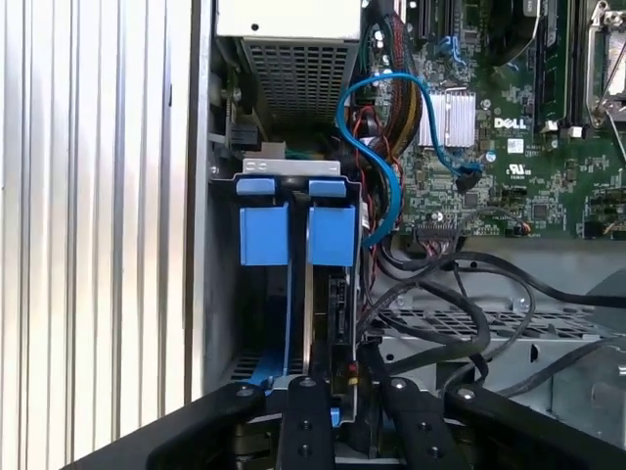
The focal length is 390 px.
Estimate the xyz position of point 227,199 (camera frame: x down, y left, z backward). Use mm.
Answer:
(-19, 40, -183)

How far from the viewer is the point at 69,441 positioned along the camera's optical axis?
0.326 meters

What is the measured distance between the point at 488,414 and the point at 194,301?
0.116 m

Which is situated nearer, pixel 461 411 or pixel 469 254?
pixel 461 411

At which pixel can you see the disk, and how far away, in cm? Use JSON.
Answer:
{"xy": [338, 311], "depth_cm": 18.1}

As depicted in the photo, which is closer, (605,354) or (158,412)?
(605,354)

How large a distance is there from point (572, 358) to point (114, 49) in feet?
1.324

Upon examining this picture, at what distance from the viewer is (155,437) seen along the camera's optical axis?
0.294ft

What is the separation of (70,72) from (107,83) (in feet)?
0.103

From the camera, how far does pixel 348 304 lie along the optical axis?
183 millimetres

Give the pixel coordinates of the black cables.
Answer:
(441, 293)

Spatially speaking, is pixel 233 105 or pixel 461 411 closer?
pixel 461 411

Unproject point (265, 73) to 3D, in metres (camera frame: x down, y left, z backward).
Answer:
(-0.086, 0.024, -0.201)

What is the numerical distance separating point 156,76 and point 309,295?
256mm

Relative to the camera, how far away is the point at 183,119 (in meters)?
0.329

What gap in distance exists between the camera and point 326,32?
0.166m

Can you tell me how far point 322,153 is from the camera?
0.936ft

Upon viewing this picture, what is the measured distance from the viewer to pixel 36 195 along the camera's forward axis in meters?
0.325

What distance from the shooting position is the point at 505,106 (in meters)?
0.314
